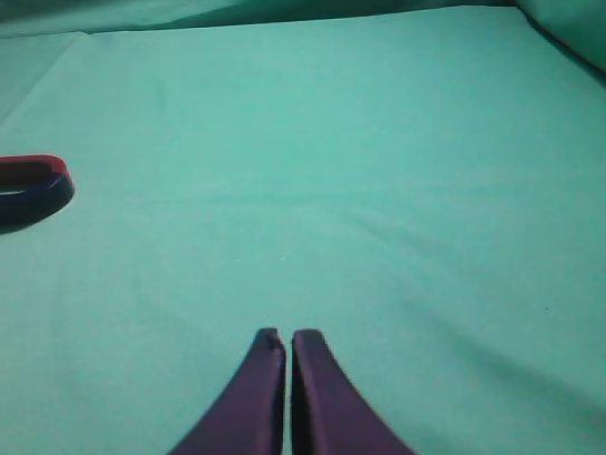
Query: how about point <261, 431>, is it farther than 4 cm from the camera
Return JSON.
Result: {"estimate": true}
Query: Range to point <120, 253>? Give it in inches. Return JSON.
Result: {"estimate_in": 12.6}
